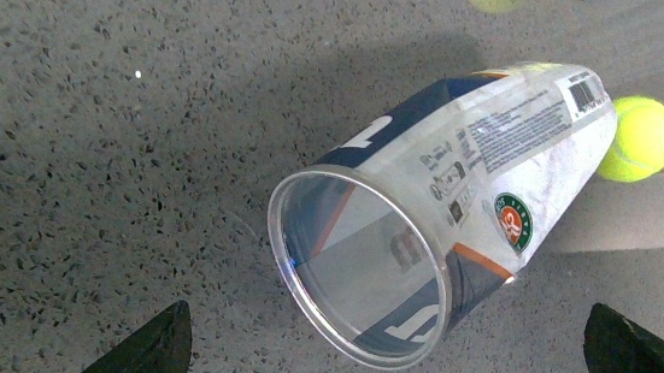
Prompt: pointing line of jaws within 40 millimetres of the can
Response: Yep

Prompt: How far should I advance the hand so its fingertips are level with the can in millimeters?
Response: Around 49 millimetres to go.

